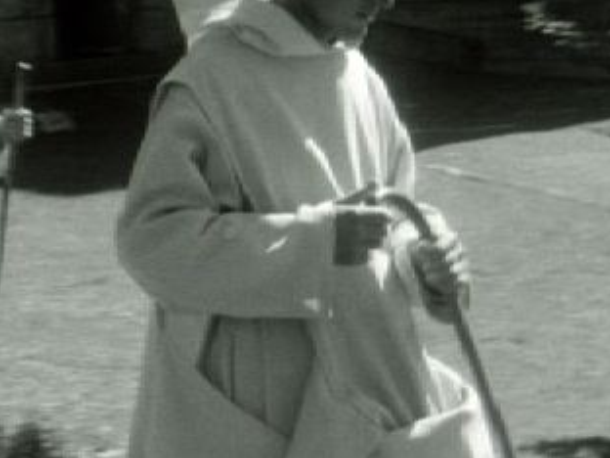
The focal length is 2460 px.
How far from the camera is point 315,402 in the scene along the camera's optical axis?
4263 millimetres

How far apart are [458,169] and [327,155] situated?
478 inches

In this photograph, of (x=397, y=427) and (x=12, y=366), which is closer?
(x=397, y=427)

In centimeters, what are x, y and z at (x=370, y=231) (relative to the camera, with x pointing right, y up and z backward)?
(11, 0, -416)

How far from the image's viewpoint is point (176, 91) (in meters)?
4.33

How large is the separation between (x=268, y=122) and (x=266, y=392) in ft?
1.55

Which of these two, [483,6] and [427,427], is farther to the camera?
[483,6]

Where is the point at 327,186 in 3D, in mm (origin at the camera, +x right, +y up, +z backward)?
(40, 75, -4376)

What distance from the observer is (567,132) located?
18161mm

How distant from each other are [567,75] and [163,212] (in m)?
18.2

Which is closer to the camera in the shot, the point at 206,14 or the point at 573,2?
the point at 206,14

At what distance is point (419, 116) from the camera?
65.5ft

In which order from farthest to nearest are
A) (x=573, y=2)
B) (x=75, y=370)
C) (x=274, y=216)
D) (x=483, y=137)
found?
(x=573, y=2) → (x=483, y=137) → (x=75, y=370) → (x=274, y=216)

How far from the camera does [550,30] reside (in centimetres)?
808

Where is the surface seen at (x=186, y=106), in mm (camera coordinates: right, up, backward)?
(-207, 213, -4301)

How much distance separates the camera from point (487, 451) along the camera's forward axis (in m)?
4.41

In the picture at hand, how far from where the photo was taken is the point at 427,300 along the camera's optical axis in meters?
4.34

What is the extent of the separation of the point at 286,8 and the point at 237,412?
718 mm

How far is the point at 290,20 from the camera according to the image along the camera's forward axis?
433cm

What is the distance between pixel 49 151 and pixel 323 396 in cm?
1482

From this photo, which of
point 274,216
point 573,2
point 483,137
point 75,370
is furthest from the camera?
point 573,2

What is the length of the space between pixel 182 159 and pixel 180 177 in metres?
0.03

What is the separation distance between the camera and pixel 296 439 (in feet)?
13.9
